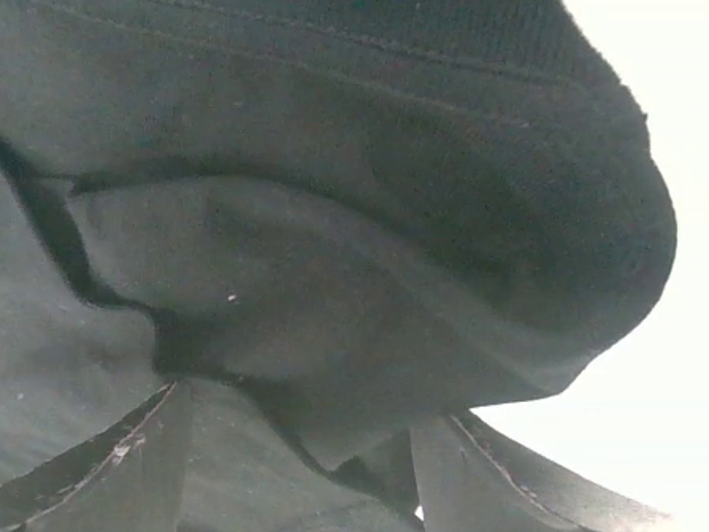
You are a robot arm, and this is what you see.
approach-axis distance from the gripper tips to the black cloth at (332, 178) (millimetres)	25
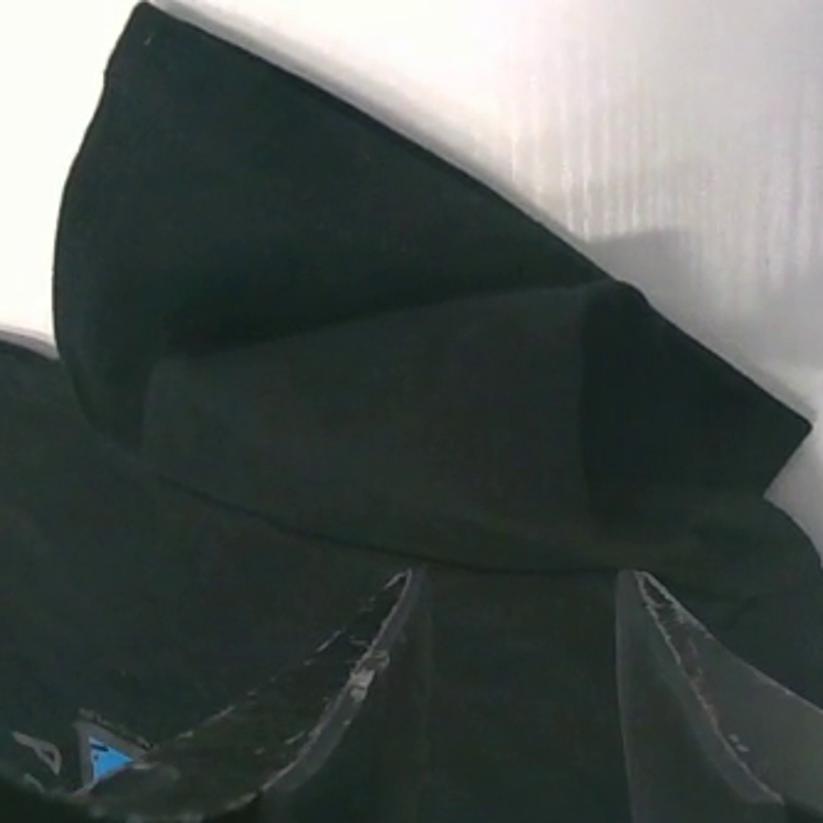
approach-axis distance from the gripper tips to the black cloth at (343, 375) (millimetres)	79
